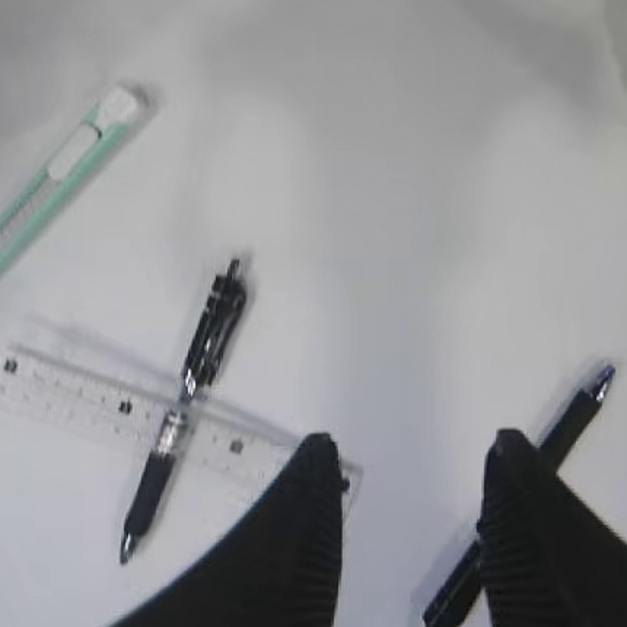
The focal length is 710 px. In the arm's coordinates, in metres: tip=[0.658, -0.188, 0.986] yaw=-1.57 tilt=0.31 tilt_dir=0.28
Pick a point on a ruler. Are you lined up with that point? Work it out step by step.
Ruler: pixel (45, 388)
Going straight down, the gripper lands at: (435, 300)
Offset right in the picture ~ -0.166 m
Offset up in the picture ~ -0.036 m
Picture right, in the arm's axes = (cos(yaw), sin(yaw)) = (cos(-1.57), sin(-1.57)) = (0.001, -1.000)
Picture up, in the arm's axes = (-sin(yaw), cos(yaw)) = (1.000, 0.001)
Move = offset right * picture right + offset up * picture up = -0.166 * (0.001, -1.000) + (-0.036) * (1.000, 0.001) = (-0.036, 0.166) m
Goal = tip + move = (0.658, -0.188) + (-0.036, 0.166) = (0.622, -0.022) m
Length of the move = sqrt((-0.036)**2 + 0.166**2) = 0.170 m
Lined up (within 0.02 m)? 0.170 >= 0.02, so no
